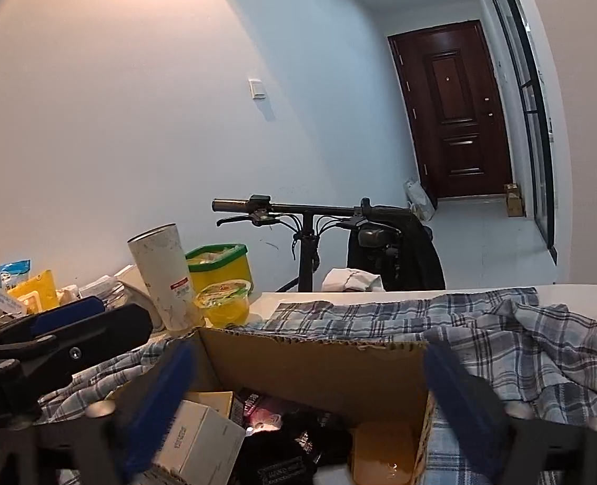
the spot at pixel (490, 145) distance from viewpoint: 3.24 meters
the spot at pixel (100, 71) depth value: 0.73 meters
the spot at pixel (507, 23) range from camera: 1.79 meters
